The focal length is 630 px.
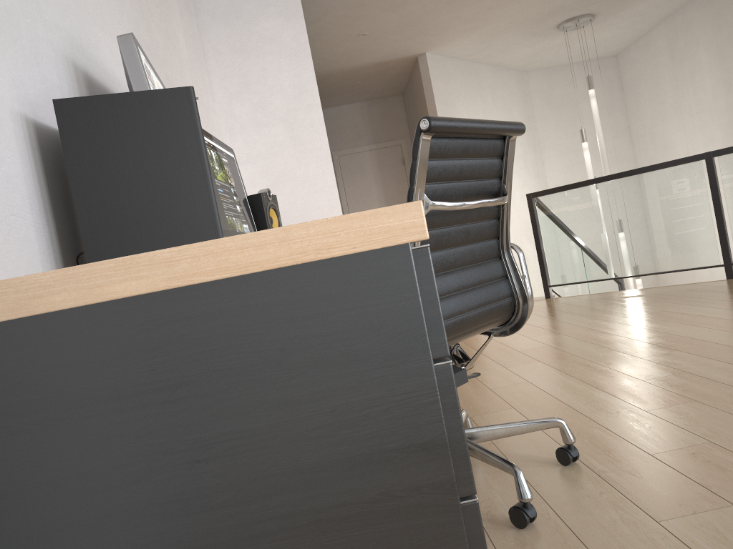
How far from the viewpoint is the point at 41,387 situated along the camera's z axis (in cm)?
65

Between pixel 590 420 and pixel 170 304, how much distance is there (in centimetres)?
188

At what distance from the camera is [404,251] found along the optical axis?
0.67 meters

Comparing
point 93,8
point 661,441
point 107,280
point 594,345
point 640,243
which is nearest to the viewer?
point 107,280

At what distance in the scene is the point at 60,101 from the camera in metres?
1.11

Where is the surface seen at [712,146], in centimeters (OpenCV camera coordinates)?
(368, -136, 676)

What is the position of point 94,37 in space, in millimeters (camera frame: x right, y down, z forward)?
(-702, -613, 1641)

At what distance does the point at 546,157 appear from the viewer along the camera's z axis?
837 cm

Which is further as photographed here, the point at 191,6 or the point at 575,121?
the point at 575,121

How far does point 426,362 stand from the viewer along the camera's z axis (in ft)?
2.19

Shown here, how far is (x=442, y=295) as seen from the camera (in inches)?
63.5

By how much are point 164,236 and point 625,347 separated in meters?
2.73

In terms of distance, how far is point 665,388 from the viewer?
2399 mm

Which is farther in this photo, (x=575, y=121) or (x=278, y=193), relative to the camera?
(x=575, y=121)

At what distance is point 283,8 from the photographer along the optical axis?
363 centimetres

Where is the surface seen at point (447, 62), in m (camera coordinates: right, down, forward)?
(0.88, -2.32, 6.94)

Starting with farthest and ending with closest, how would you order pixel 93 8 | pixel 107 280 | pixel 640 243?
pixel 640 243 → pixel 93 8 → pixel 107 280

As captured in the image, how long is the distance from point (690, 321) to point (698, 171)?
1925 mm

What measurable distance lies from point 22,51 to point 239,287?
0.85 m

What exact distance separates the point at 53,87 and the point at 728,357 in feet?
8.74

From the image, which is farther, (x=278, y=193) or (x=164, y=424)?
(x=278, y=193)

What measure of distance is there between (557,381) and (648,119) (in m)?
6.22

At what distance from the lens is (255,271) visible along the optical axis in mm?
657
